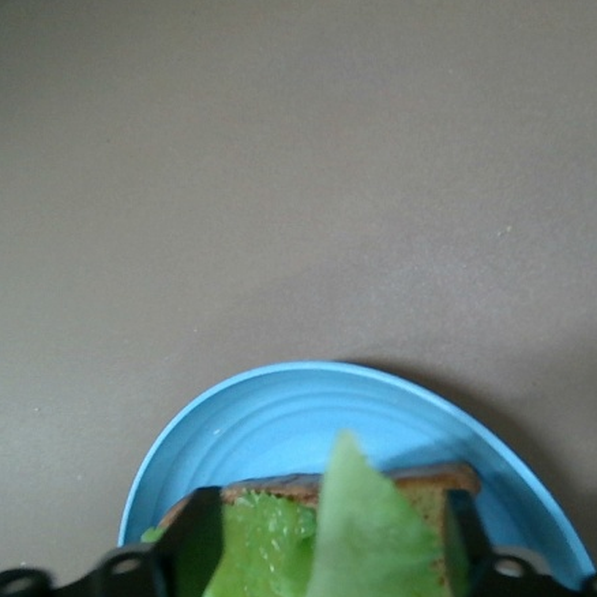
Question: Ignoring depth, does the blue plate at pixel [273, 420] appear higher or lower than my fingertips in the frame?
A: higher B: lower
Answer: A

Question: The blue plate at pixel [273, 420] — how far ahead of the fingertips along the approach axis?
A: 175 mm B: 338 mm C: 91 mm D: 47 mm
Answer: D

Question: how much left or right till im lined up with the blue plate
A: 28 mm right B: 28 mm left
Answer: B

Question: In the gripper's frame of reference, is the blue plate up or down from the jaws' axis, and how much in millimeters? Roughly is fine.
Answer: 15 mm up

